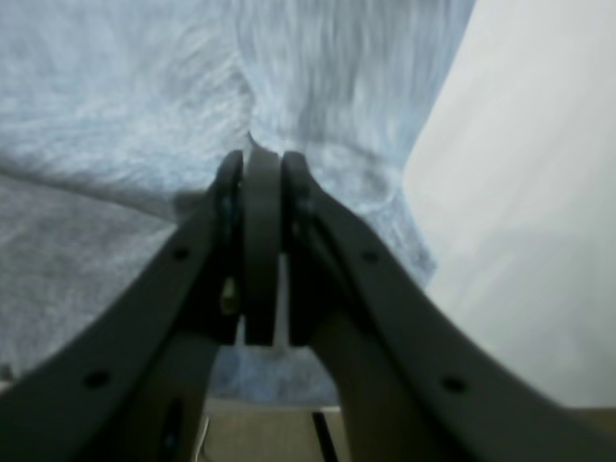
**Question:** Please compute the straight-line distance between pixel (48, 58) and pixel (582, 32). Answer in inches. Answer in JSON.
**Answer:** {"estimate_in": 8}

**Question:** Find the distance between pixel (85, 10) and the camera. Answer in inches. Answer in JSON.
**Answer:** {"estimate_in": 5}

**Question:** closest to cam between pixel (48, 58) and pixel (313, 238)? Answer in JSON.
**Answer:** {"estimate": "pixel (313, 238)"}

**Question:** Pixel (85, 10) is how far from pixel (313, 238) in inches? Answer in JSON.
**Answer:** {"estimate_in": 4}

**Question:** Work out how far pixel (582, 32) is from the camera's viewpoint. Answer in inches. Answer in JSON.
**Answer:** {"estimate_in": 7}

**Question:** Estimate depth: pixel (312, 11). Answer in inches. Answer in JSON.
**Answer:** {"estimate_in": 6}

**Question:** distance pixel (312, 11) and pixel (387, 341)
Answer in inches. Answer in JSON.
**Answer:** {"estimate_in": 5}

